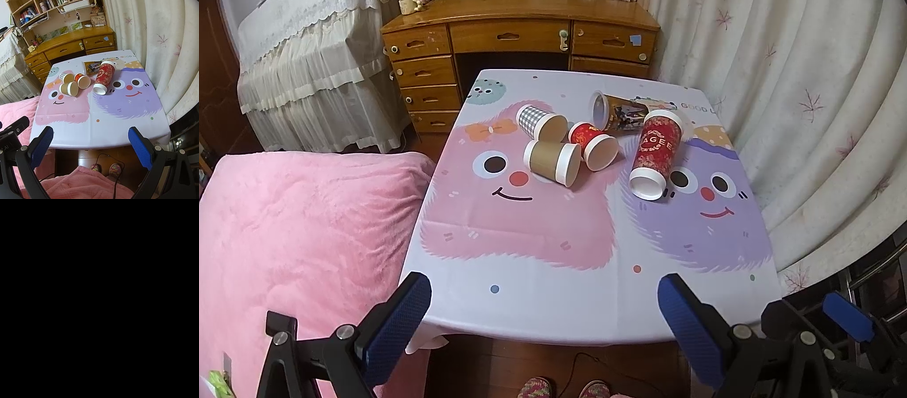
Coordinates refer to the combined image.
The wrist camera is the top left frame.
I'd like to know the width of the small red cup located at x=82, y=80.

I'd put it at 70 mm.

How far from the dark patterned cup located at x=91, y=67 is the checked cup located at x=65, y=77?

Roughly 165 mm.

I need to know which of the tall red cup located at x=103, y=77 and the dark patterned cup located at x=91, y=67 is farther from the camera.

It would be the dark patterned cup.

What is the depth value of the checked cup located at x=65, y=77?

Approximately 564 mm.

